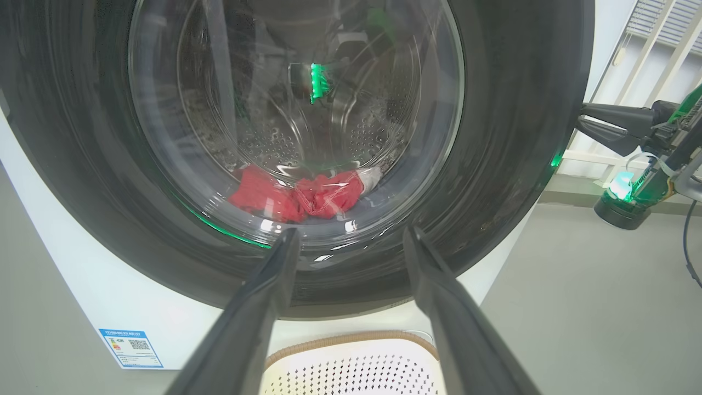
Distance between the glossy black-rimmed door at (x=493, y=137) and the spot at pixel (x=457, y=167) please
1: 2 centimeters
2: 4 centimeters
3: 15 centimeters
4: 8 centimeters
2
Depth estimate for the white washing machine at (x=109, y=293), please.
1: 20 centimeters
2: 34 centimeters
2
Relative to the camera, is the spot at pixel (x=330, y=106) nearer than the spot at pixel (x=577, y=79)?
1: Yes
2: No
2
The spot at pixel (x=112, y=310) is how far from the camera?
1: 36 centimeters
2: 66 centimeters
1
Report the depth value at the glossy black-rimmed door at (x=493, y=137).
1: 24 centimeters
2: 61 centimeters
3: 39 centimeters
1
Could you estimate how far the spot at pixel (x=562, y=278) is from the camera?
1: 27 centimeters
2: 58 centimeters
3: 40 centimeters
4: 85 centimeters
4
